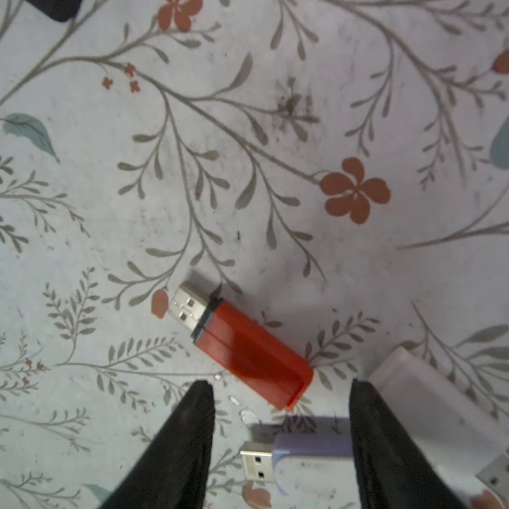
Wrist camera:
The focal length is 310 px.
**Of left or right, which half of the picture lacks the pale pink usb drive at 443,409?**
left

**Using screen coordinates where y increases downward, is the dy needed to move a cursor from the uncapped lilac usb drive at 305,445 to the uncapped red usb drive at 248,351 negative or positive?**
negative

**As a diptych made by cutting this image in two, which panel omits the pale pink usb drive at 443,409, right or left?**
left

